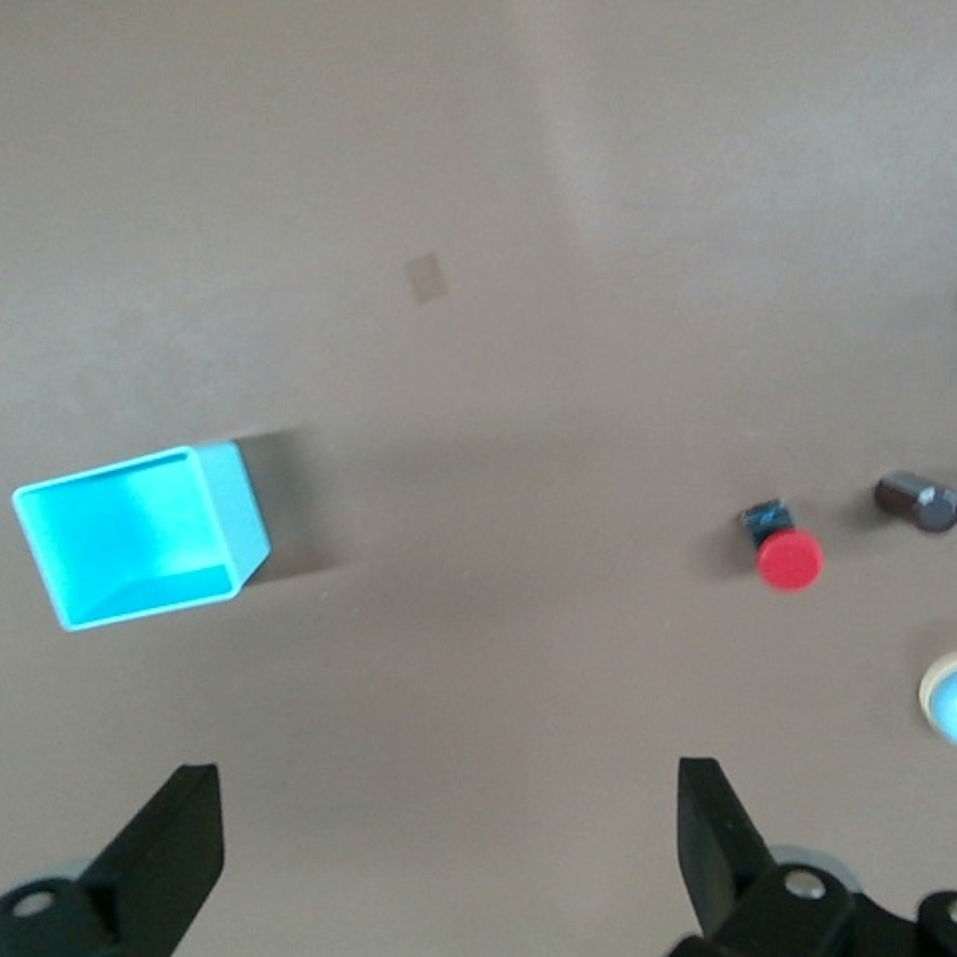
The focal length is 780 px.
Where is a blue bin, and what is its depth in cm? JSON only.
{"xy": [158, 533], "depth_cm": 60.7}
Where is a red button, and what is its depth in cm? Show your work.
Position in the image: (790, 557)
Edge pixels: (756, 559), (822, 559)
Span in pixels = 822 − 756 = 66 px
Actual span ≈ 3.9 cm
Distance from the camera = focal length × actual span / span in pixels = 780 × 3.9 / 66 = 46.1 cm
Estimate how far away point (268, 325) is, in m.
0.554
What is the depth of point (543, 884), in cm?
63.3
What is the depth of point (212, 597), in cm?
53.5
